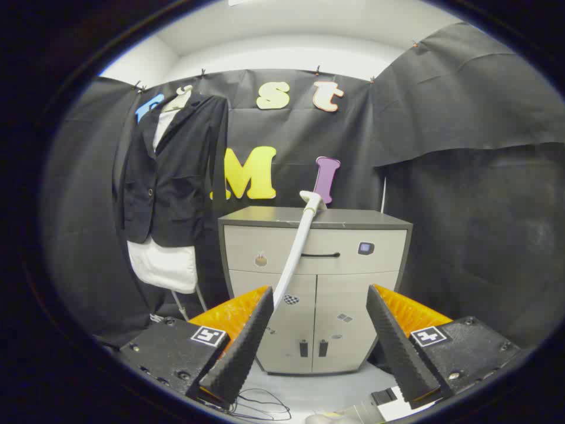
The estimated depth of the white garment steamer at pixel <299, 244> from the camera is 0.405 m.
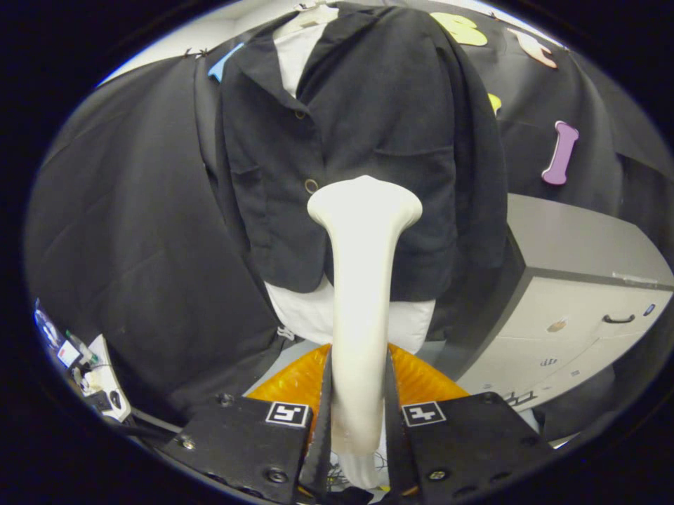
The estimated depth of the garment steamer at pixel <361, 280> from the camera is 0.128 m.
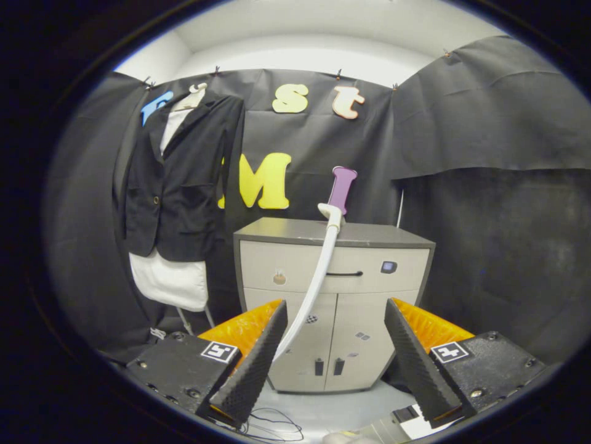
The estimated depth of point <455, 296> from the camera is 0.504 m.
